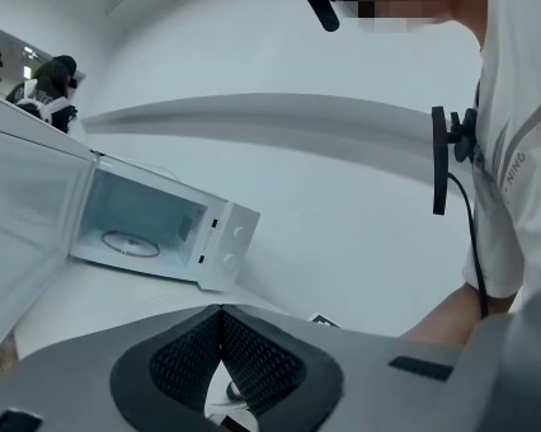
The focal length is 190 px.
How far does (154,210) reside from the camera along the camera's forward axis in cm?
56.9

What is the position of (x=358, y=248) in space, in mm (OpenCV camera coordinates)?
(317, 114, 684)

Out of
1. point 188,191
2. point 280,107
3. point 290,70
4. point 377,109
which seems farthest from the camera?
point 280,107

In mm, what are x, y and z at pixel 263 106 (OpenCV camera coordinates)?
(-13, -492, 797)

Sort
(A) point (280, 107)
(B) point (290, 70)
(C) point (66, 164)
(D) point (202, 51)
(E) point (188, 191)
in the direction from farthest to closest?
(D) point (202, 51) → (A) point (280, 107) → (B) point (290, 70) → (E) point (188, 191) → (C) point (66, 164)

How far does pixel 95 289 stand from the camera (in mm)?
256

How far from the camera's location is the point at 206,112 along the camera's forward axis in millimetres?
986

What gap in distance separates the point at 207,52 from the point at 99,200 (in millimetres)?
1049

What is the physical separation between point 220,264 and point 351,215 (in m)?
0.498

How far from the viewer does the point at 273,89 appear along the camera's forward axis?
0.695 meters

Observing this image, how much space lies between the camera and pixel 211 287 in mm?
492

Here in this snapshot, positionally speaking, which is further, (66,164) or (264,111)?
(264,111)

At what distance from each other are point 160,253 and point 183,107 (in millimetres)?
927

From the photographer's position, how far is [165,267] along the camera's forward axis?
0.428 metres

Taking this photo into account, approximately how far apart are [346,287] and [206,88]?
3.546 feet

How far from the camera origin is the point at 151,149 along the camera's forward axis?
1.152m

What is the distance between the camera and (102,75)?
167.5 cm

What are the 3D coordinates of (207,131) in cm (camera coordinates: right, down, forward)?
(-34.0, -48.6, 99.0)

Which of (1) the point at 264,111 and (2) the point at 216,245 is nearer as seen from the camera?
(2) the point at 216,245

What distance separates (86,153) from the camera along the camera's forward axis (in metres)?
0.226

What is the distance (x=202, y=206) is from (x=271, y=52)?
0.797 meters

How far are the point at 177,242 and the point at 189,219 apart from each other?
10.1cm

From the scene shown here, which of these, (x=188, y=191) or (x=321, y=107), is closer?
(x=188, y=191)
